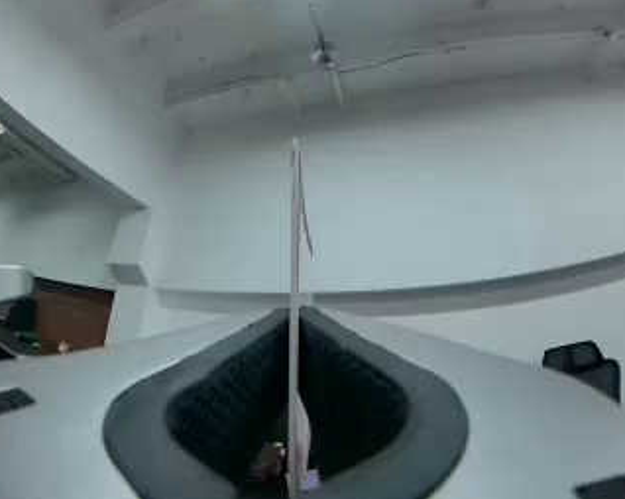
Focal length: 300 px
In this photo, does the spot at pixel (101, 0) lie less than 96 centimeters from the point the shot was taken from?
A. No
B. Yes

A

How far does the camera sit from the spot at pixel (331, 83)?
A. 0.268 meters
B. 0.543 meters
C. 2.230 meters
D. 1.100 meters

C

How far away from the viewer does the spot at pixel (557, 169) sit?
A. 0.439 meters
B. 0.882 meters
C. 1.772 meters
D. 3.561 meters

C

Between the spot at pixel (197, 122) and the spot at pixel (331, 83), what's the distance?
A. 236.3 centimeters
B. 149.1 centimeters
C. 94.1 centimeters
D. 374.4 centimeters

B

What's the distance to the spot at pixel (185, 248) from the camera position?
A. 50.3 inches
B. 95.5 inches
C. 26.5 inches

B

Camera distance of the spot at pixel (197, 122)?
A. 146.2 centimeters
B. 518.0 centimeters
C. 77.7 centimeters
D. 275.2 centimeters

D

